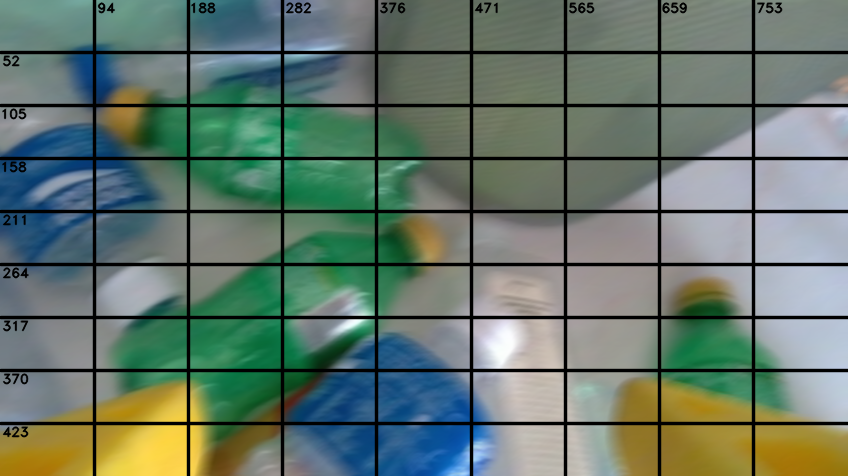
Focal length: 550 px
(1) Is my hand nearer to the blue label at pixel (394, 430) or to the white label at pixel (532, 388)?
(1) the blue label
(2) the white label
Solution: 1
